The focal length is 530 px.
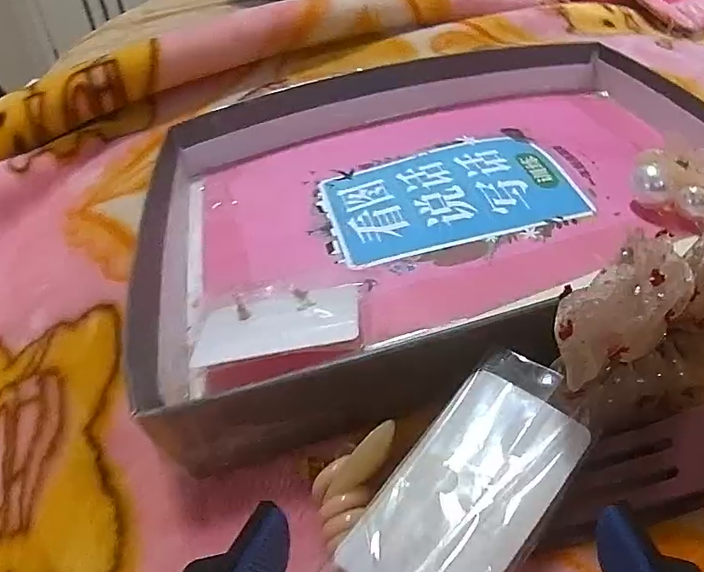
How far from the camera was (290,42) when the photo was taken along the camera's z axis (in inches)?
17.15

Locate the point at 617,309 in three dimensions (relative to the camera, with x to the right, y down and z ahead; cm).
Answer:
(5.9, 0.4, 10.8)

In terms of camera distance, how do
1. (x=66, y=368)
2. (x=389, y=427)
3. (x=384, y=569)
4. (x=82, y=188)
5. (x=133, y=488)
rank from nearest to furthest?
(x=384, y=569) → (x=389, y=427) → (x=133, y=488) → (x=66, y=368) → (x=82, y=188)

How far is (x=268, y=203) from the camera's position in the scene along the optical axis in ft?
0.93

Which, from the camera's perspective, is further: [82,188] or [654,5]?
[654,5]

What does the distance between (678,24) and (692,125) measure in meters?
0.28

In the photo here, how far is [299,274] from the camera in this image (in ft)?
0.76

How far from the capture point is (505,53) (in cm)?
32.8

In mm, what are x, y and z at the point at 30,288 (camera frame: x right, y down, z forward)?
(-200, -8, 283)

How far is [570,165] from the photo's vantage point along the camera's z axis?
26.1 cm

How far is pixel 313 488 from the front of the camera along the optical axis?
0.15m

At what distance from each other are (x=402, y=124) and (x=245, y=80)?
0.643ft

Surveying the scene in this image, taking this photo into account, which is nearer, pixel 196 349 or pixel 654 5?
pixel 196 349

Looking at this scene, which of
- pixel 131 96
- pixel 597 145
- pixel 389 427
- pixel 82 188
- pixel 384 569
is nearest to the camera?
pixel 384 569

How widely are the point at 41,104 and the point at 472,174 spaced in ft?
1.17

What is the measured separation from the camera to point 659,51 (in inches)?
15.35

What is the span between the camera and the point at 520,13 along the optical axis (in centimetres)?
45.4

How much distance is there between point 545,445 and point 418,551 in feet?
0.15

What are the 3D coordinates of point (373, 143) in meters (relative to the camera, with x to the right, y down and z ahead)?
(0.011, -0.088, 0.315)

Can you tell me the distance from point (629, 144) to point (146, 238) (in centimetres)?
27.1

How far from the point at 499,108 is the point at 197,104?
0.843 feet

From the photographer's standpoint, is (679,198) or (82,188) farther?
(82,188)

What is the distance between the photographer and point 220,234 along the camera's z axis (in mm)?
272
